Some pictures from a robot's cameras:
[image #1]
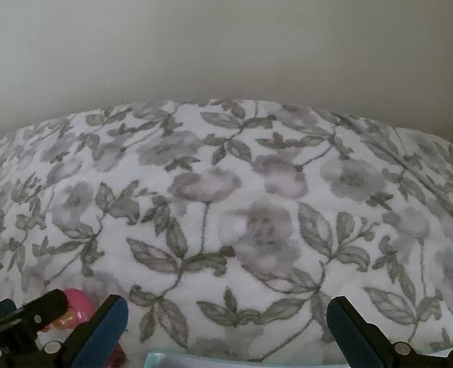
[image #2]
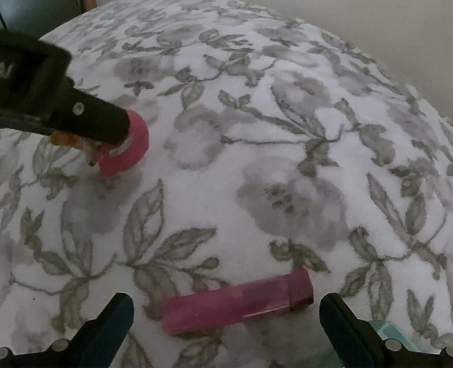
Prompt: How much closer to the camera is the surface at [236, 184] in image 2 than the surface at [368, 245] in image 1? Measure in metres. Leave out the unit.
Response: 0.03

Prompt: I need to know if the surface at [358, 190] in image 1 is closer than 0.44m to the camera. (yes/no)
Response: yes

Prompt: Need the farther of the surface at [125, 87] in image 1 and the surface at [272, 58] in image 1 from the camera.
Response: surface at [125, 87] in image 1

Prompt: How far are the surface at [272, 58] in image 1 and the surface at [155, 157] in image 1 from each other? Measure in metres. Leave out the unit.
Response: 0.21

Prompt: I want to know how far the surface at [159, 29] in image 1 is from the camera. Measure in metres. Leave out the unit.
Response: 0.29

